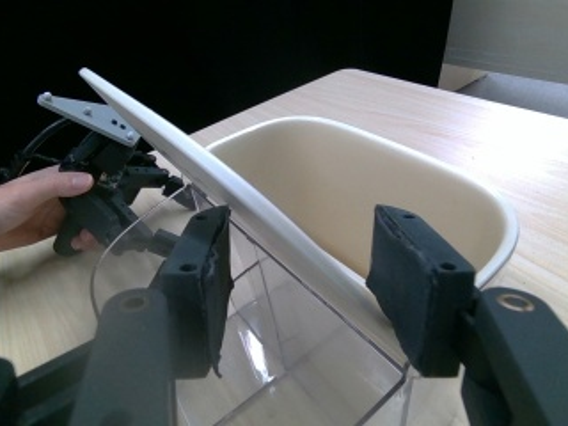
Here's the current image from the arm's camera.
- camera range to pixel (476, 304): 7 cm
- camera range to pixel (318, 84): 66 cm
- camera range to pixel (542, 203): 35 cm
